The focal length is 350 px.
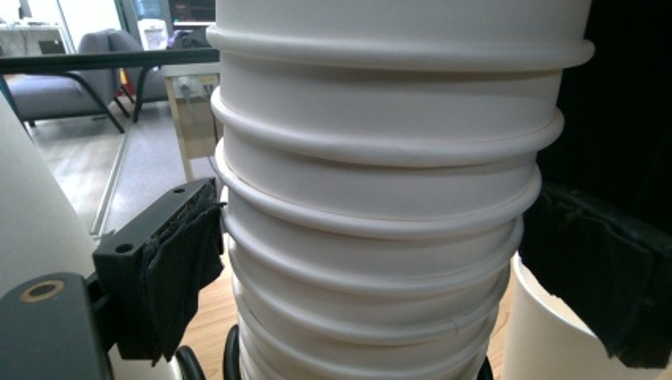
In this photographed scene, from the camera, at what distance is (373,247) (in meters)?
0.057

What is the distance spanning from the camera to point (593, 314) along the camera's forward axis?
0.077 metres

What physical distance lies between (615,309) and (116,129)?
11.628 ft

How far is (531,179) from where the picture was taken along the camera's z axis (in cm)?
6.6

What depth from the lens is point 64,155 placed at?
2.403 metres

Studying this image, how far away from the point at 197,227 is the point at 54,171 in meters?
2.730

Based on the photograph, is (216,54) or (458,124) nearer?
(458,124)

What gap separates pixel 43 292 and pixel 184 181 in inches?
85.97

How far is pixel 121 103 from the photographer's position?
326.9cm

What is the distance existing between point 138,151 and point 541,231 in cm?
285.0

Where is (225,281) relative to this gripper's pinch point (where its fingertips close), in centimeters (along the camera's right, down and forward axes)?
(-12.3, 8.6, 24.1)

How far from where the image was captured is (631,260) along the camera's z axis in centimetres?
6.7

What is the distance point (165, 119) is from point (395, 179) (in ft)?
11.800

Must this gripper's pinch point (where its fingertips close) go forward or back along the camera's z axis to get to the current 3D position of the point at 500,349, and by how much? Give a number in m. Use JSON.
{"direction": "forward", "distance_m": 0.168}

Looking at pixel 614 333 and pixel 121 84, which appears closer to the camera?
pixel 614 333

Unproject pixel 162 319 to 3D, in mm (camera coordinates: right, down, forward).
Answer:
(-35, 26, 69)

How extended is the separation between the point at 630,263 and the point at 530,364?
0.179 metres

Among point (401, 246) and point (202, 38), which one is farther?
point (202, 38)

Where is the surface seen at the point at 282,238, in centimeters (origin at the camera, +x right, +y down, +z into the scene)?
(-1.0, 0.9, 6.2)

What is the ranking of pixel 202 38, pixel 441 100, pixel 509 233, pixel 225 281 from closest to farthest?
pixel 441 100
pixel 509 233
pixel 225 281
pixel 202 38

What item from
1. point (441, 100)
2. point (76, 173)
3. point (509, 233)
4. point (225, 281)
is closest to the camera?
point (441, 100)

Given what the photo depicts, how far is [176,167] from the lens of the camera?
225.6cm

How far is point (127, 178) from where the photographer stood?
6.902 feet

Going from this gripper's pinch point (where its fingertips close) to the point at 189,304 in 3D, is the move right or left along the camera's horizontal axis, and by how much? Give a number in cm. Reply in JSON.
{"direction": "left", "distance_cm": 4.4}

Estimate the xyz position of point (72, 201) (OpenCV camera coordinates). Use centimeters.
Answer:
(-141.8, 6.3, 183.6)

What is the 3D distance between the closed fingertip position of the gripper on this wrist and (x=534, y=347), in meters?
0.162

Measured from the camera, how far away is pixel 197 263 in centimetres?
8.2
